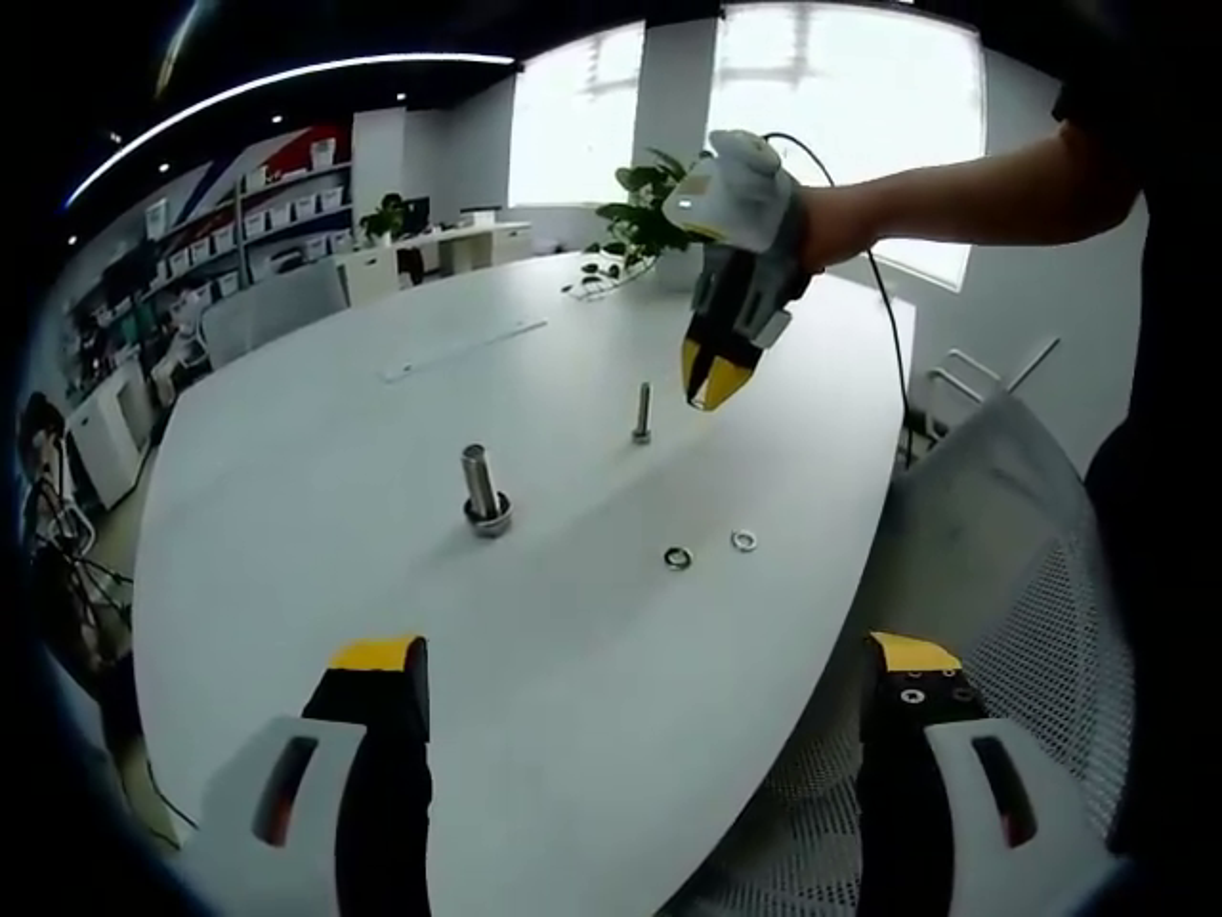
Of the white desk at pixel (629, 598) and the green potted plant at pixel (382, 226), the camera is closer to the white desk.
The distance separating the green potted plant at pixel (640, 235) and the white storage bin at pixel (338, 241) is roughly 378.9 centimeters.
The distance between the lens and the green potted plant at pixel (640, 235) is 77.6 centimeters.
